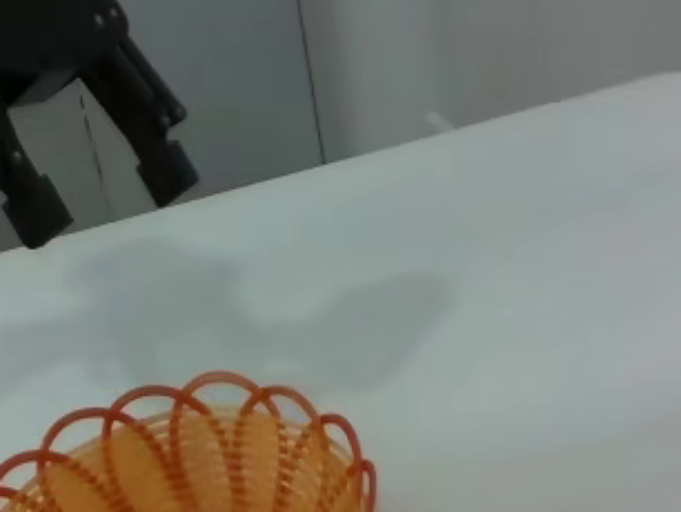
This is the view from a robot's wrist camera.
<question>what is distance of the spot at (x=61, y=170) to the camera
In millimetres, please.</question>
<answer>approx. 2120 millimetres</answer>
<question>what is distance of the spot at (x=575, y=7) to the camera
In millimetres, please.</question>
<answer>approx. 1179 millimetres</answer>
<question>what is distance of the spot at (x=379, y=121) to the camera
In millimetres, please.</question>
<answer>approx. 1843 millimetres</answer>
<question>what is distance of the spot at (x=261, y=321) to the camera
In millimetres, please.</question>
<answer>approx. 655 millimetres</answer>
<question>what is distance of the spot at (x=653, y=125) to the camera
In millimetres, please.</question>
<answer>approx. 819 millimetres</answer>
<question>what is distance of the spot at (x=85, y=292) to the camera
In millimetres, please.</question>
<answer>approx. 707 millimetres</answer>
